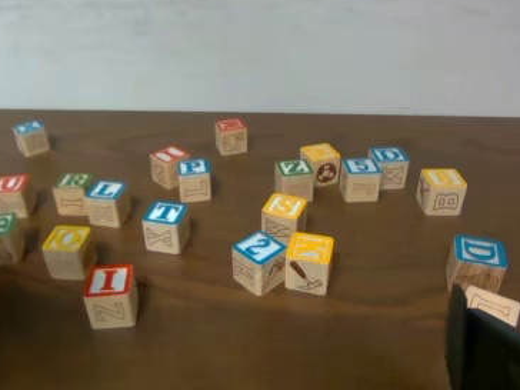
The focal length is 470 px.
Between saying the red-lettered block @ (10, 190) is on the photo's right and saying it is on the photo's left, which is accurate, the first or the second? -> the second
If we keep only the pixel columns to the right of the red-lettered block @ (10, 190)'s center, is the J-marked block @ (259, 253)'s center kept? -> yes
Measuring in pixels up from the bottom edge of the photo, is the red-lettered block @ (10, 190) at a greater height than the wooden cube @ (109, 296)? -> yes
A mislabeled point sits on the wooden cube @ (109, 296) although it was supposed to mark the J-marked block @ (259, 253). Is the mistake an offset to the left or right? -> left
